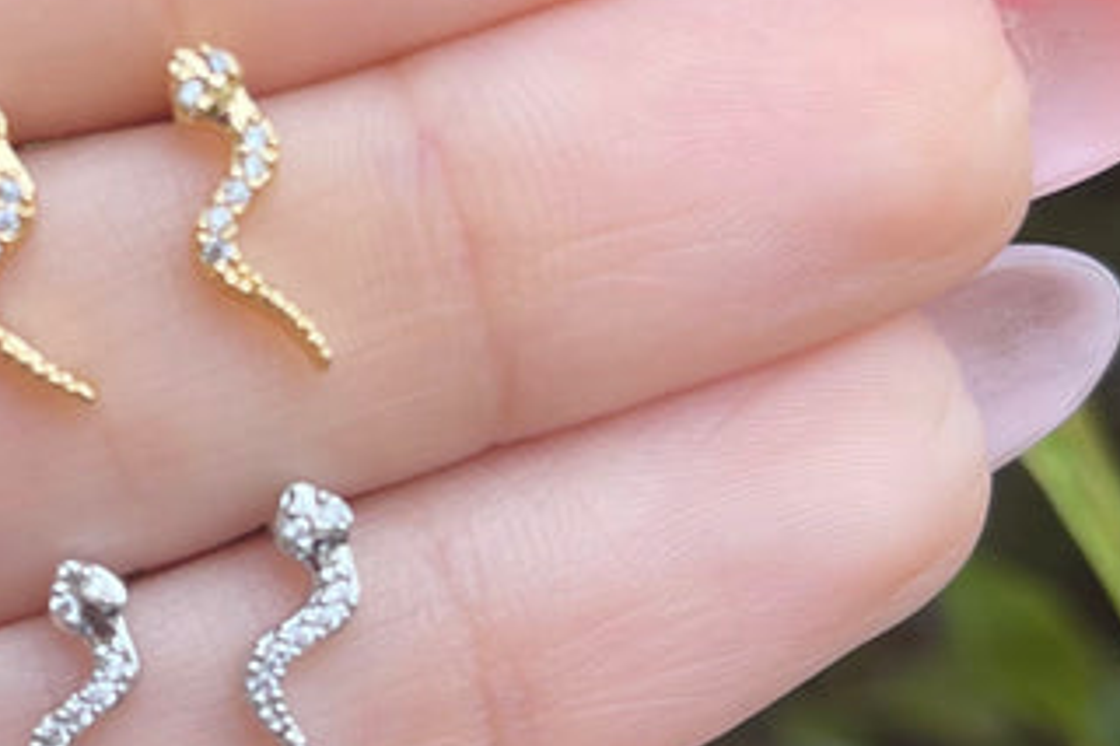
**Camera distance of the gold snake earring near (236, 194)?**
169 millimeters

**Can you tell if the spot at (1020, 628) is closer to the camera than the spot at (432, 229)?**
nope

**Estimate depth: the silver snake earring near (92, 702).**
173 millimeters

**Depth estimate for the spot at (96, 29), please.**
169 millimeters

